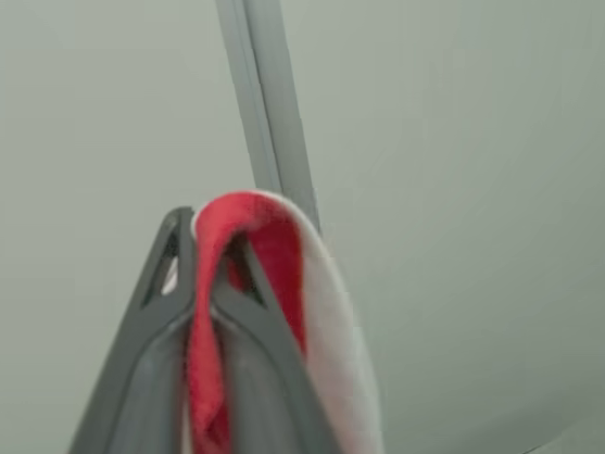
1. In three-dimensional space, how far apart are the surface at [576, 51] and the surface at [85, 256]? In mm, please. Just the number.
663
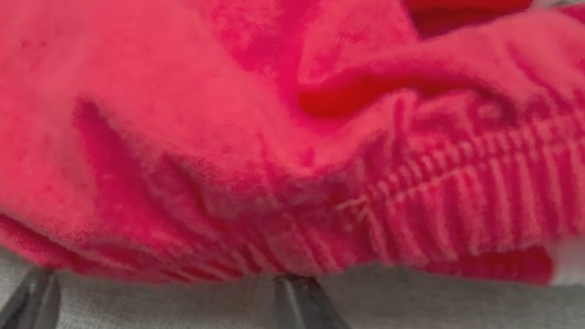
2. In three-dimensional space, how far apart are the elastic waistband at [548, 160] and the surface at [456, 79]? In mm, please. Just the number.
16
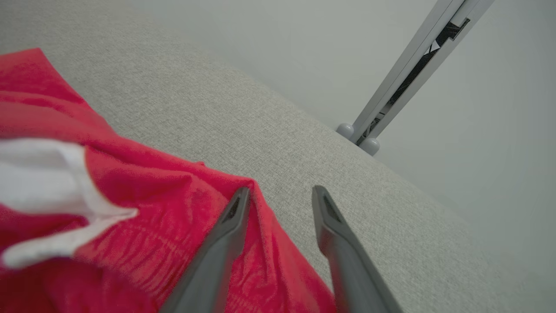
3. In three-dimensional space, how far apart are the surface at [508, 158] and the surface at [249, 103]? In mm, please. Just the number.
500
